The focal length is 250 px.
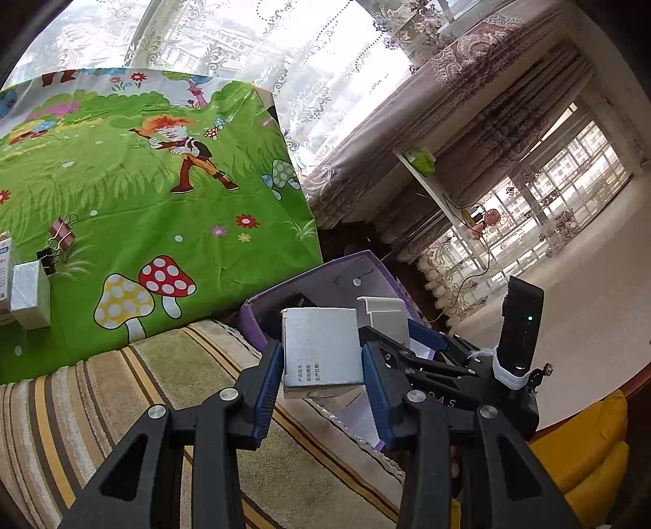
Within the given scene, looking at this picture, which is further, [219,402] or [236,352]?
[236,352]

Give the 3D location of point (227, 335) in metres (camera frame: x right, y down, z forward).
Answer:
(-0.086, 0.049, 0.216)

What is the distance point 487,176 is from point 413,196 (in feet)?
1.797

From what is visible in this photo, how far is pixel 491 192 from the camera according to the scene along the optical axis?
1399mm

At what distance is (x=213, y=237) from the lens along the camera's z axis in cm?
28.7

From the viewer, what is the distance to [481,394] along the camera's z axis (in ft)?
0.410

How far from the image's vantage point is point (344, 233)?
1640mm

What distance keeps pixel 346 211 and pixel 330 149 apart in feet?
1.330

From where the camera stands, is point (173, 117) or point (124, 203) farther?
point (173, 117)

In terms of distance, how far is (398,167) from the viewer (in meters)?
1.271

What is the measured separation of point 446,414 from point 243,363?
0.522 ft

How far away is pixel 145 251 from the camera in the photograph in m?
0.220

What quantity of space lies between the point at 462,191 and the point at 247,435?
169.5 cm

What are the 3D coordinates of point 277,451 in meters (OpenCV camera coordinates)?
(-0.026, 0.102, 0.125)

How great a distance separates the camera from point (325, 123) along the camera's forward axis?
2.871 feet

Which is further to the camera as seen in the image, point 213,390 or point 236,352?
point 236,352

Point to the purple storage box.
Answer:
(261, 309)

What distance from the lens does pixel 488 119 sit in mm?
1059

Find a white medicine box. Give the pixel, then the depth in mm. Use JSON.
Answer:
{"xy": [322, 346], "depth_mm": 116}

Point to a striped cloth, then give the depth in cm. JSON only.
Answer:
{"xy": [122, 407], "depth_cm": 9.8}
